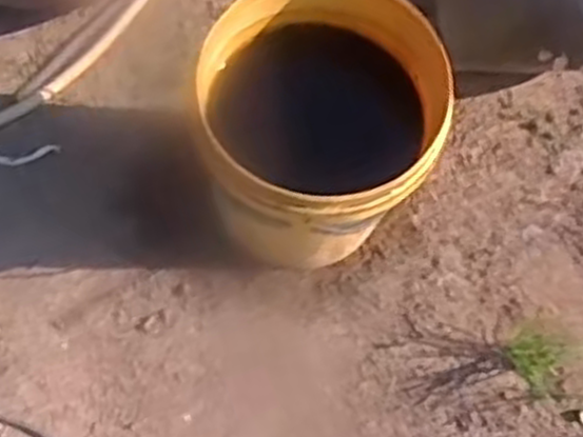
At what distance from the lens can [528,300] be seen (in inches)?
49.52

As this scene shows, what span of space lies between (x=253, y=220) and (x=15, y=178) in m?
0.40

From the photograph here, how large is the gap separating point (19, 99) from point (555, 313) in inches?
34.62

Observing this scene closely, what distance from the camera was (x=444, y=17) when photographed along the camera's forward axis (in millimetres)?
1316

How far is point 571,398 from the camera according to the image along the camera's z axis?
1.21 metres

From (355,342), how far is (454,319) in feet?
0.48

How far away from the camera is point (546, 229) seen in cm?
129.5

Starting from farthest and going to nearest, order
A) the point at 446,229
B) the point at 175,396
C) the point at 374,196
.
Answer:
the point at 446,229
the point at 175,396
the point at 374,196

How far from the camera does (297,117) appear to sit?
1311mm

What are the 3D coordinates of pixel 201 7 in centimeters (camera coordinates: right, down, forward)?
(-14.7, -34.0, 137.3)

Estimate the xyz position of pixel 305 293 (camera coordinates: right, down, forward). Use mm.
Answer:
(19, 110, 1227)

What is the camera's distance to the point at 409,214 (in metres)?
1.30

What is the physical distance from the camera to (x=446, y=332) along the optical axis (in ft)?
4.04

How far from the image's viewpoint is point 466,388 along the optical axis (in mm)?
1201

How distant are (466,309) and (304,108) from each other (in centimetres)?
38.6

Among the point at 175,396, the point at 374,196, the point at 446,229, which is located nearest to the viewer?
the point at 374,196

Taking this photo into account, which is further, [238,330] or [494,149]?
[494,149]

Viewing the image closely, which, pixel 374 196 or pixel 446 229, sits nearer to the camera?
pixel 374 196

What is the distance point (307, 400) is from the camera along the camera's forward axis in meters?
1.20

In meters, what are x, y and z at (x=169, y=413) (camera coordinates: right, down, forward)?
(-0.174, 0.279, 1.167)

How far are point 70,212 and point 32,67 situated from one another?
242 mm

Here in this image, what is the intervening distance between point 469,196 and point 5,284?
0.72m
